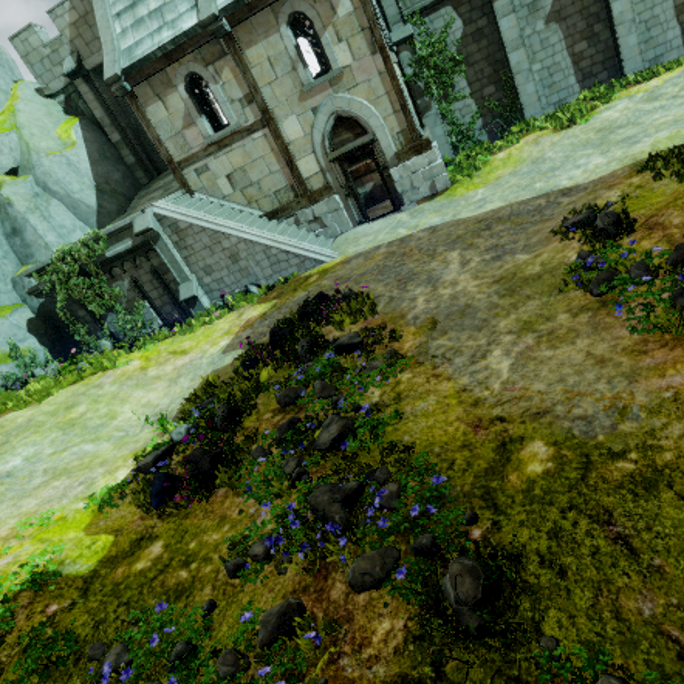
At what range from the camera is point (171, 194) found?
788 inches

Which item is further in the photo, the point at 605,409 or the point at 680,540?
the point at 605,409

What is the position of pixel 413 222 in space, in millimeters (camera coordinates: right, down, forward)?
(2364, -3779, 15840)

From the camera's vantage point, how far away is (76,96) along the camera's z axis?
22.8 m

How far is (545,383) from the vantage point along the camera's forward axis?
584 centimetres

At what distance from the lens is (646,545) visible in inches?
140

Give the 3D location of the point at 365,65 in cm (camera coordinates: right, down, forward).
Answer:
(84, -863, 1600)

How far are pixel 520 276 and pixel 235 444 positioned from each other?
18.6 feet

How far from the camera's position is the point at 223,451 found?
307 inches

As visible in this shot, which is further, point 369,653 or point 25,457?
point 25,457

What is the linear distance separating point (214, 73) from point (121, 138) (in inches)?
321

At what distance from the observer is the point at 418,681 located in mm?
3557

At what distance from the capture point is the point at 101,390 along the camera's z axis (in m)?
13.3

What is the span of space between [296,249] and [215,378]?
6742 millimetres

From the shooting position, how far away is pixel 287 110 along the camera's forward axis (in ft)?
55.9

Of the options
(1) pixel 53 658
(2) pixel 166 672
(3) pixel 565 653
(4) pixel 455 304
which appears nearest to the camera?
(3) pixel 565 653

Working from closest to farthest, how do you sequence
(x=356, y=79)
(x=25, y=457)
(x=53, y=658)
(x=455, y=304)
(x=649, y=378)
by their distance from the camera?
(x=649, y=378) < (x=53, y=658) < (x=455, y=304) < (x=25, y=457) < (x=356, y=79)

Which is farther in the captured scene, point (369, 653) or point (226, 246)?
point (226, 246)

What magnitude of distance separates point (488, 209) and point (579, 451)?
32.5ft

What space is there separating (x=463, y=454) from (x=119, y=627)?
419 centimetres

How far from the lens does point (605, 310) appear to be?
6.57 meters

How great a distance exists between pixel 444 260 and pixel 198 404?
20.4 ft

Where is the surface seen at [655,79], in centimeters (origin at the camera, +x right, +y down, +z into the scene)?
(1054, -875, 1608)
